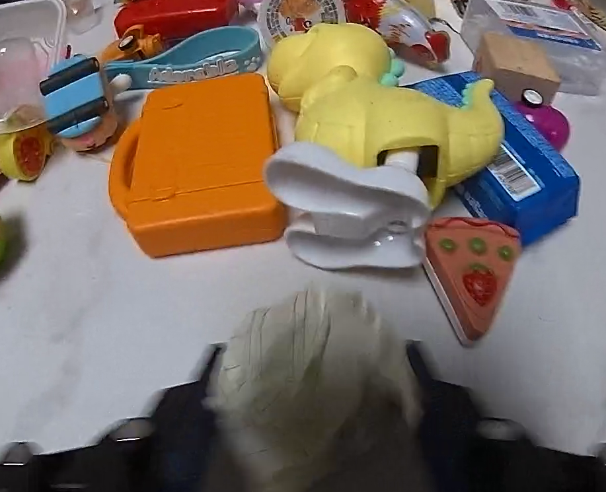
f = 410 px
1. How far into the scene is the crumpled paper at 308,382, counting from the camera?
~4 in.
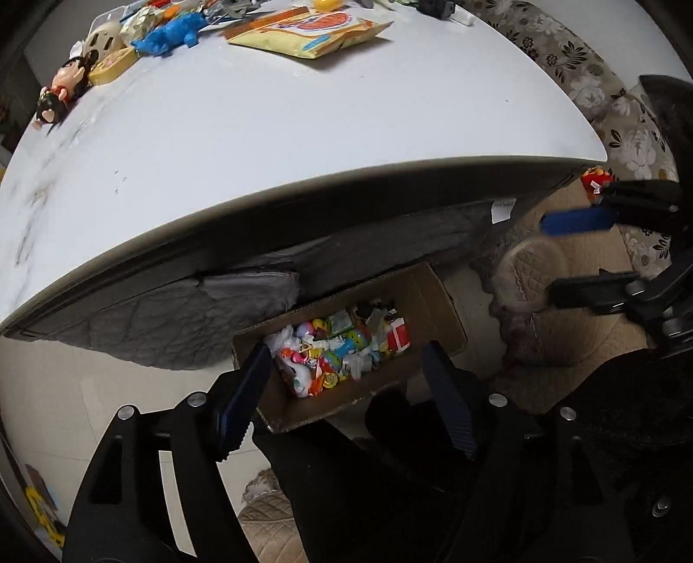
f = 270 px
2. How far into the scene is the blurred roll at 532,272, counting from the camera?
~26 in.
